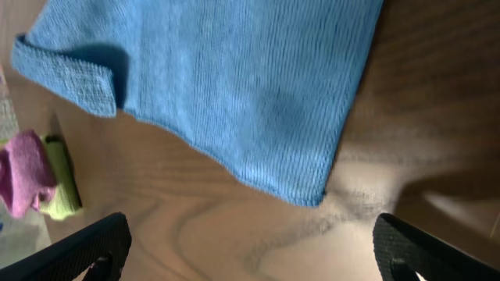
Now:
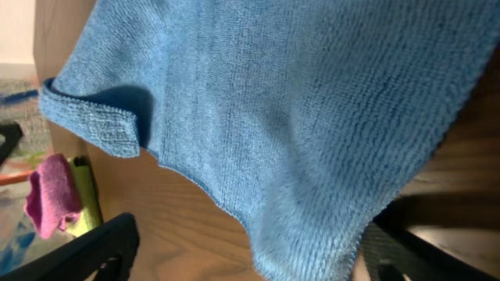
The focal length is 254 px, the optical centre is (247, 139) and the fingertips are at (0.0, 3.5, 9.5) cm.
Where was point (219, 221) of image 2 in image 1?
[192, 164]
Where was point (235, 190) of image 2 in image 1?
[205, 126]
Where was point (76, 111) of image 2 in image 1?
[50, 64]
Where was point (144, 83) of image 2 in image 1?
[119, 41]
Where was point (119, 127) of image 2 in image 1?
[96, 82]
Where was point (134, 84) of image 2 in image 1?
[109, 43]
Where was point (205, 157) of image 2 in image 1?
[178, 103]
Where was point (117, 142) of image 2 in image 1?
[93, 97]
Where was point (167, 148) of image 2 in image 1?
[144, 101]
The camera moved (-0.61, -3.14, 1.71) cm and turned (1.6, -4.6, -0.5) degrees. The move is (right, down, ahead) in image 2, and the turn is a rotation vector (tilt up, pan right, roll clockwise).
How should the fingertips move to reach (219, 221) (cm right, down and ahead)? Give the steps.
Same point in image 1: (192, 164)
Lens distortion: small
With the camera's turn undone = (192, 164) rotated by (-1.6, 4.6, 0.5) degrees = (213, 170)
Shift in y = 170 - 221 = -51 px
Pixels from centre = 170 - 139 = 31 px
Depth = (focal length * move down - pixels from centre * move ahead) / shift = (254 * (-3.14) - 31 * 1.71) / (-51) = (-797.56 - 53.01) / (-51) = -850.57 / (-51) = 16.7 cm
Right of the camera = (x - centre x) * depth / focal length = (219 - 247) * 16.7 / 254 = -1.8 cm
Down from the camera = (y - centre y) * depth / focal length = (221 - 139) * 16.7 / 254 = 5.4 cm
Offset = (right, down, depth) - fingertips = (-1.8, 5.4, 16.7) - (0.0, 3.5, 9.5) = (-1.8, 1.9, 7.2) cm
Between the fingers? no
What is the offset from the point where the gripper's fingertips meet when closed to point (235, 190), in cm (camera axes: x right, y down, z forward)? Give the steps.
Same point in image 1: (205, 126)
Lens distortion: small
With the camera's turn undone = (205, 126) rotated by (-1.6, 4.6, 0.5) degrees = (226, 133)
Shift in y = 133 - 190 = -57 px
Pixels from centre = 133 - 139 = -6 px
Depth = (focal length * move down - pixels from centre * move ahead) / shift = (254 * (-3.14) - (-6) * 1.71) / (-57) = (-797.56 - (-10.26)) / (-57) = -787.3 / (-57) = 13.8 cm
Right of the camera = (x - centre x) * depth / focal length = (235 - 247) * 13.8 / 254 = -0.7 cm
Down from the camera = (y - centre y) * depth / focal length = (190 - 139) * 13.8 / 254 = 2.8 cm
Offset = (right, down, depth) - fingertips = (-0.7, 2.8, 13.8) - (0.0, 3.5, 9.5) = (-0.7, -0.7, 4.3) cm
Between the fingers? no
